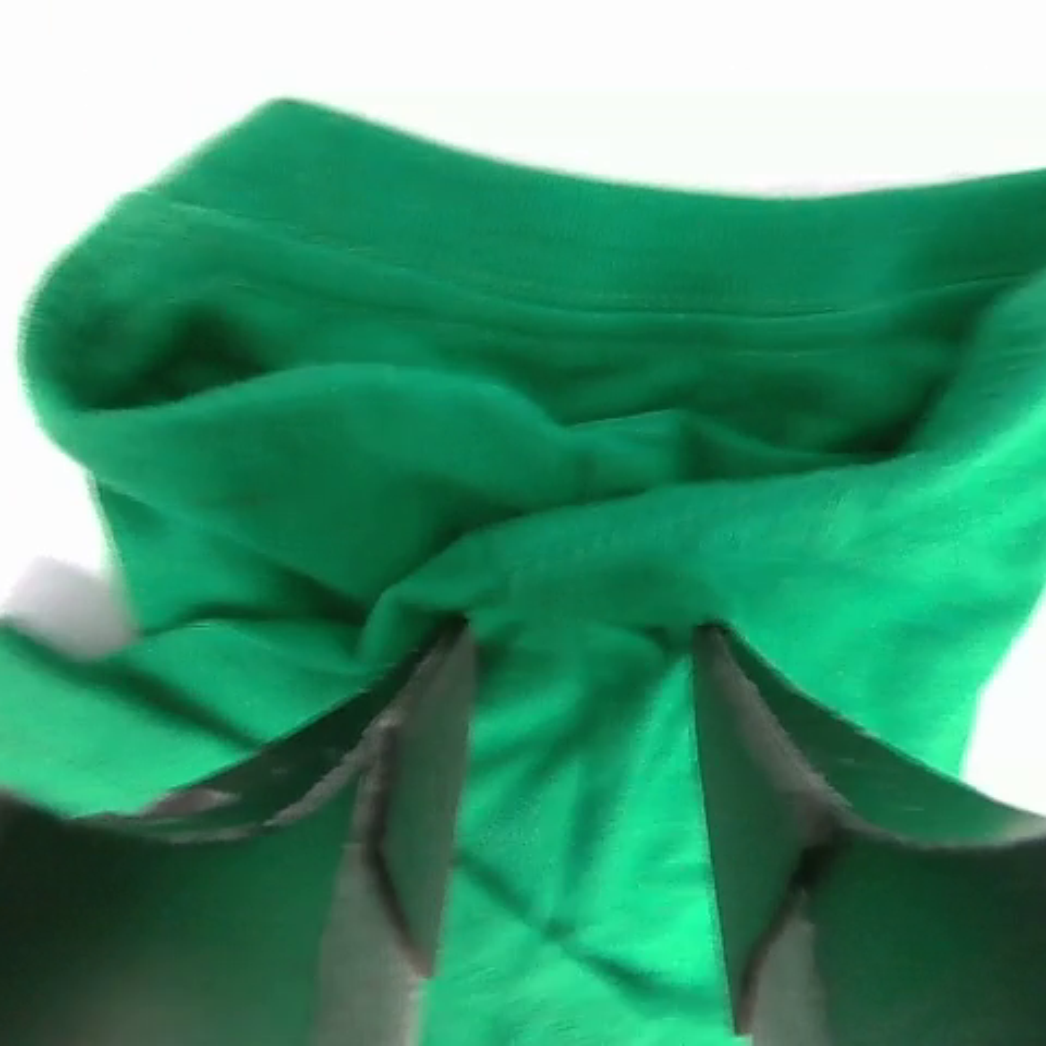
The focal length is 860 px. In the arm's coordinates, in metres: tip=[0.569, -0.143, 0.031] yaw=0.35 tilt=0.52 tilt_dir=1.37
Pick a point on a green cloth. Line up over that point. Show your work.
Green cloth: at (380, 382)
Going straight down, the gripper lands at: (577, 633)
Offset right in the image ≈ -0.029 m
Offset up in the image ≈ 0.047 m
Image right, in the arm's axes = (cos(yaw), sin(yaw)) = (cos(0.35), sin(0.35)) = (0.939, 0.343)
Image up, in the arm's axes = (-sin(yaw), cos(yaw)) = (-0.343, 0.939)
Move = offset right * image right + offset up * image up = -0.029 * (0.939, 0.343) + 0.047 * (-0.343, 0.939) = (-0.043, 0.034) m
Goal = tip + move = (0.569, -0.143) + (-0.043, 0.034) = (0.526, -0.109) m
Length of the move = sqrt((-0.043)^2 + 0.034^2) = 0.055 m
Lined up before moving (within 0.02 m)? 0.055 >= 0.02, so no
